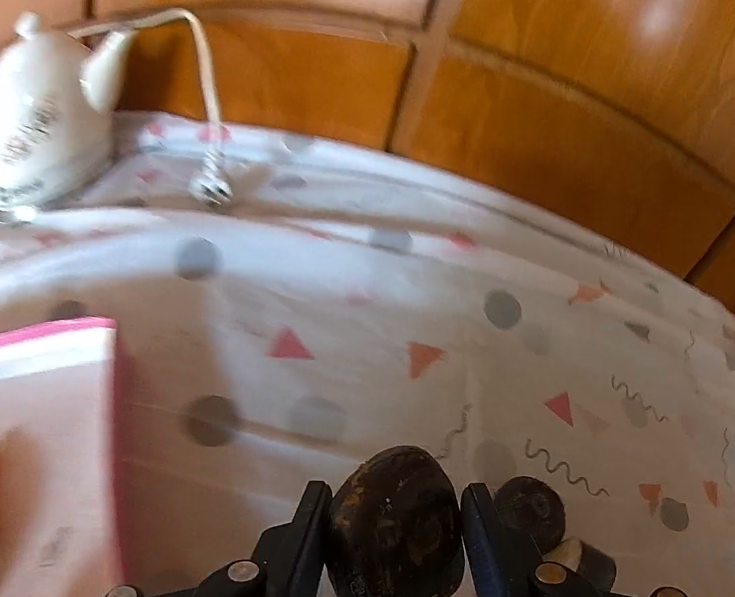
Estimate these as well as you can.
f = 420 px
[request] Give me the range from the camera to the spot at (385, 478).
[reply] around 9.9 centimetres
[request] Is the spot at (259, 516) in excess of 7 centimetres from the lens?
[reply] yes
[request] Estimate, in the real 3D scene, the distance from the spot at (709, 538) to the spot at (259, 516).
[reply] around 31.9 centimetres
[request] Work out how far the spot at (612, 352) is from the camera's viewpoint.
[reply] around 30.1 centimetres
